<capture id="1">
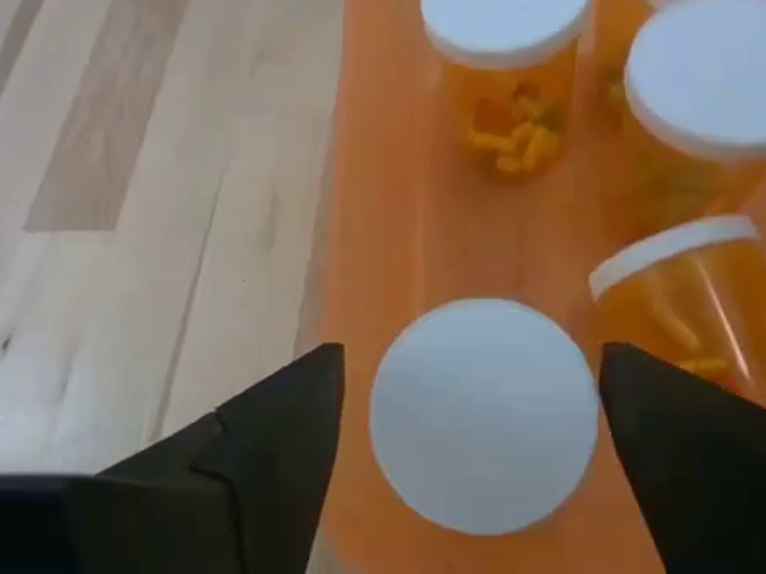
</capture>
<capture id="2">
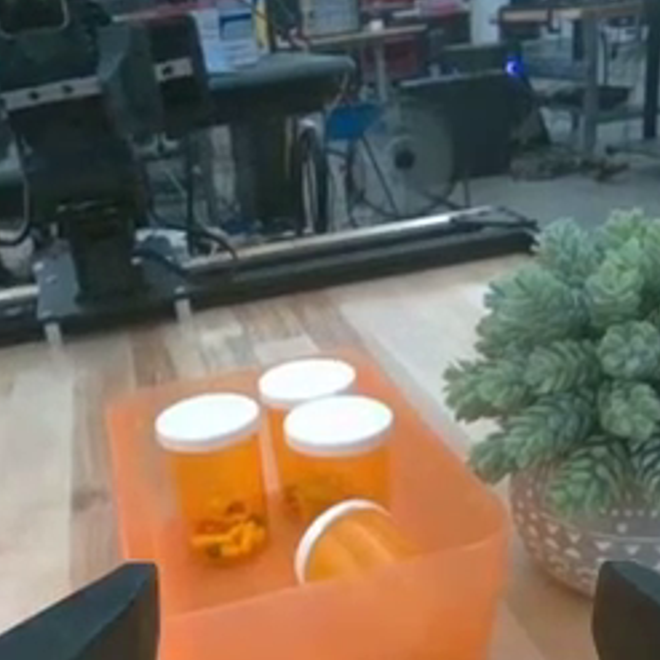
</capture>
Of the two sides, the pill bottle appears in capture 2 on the left.
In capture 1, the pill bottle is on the right.
